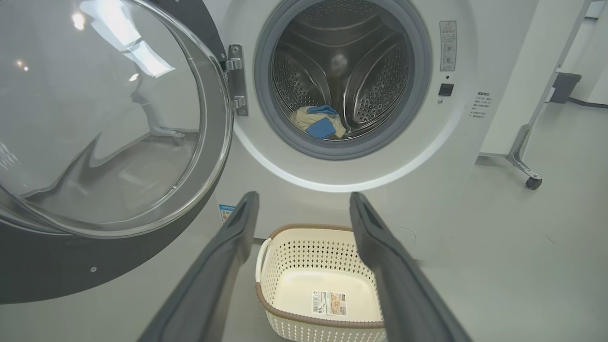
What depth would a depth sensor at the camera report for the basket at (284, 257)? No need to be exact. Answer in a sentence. It's 610 millimetres away.
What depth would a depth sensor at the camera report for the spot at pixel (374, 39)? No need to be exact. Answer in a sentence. It's 678 millimetres away.
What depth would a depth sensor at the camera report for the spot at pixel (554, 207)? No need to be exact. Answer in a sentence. It's 897 millimetres away.
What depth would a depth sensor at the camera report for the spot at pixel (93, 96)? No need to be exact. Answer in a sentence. It's 240 millimetres away.
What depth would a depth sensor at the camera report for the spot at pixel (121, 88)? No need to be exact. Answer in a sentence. It's 263 millimetres away.
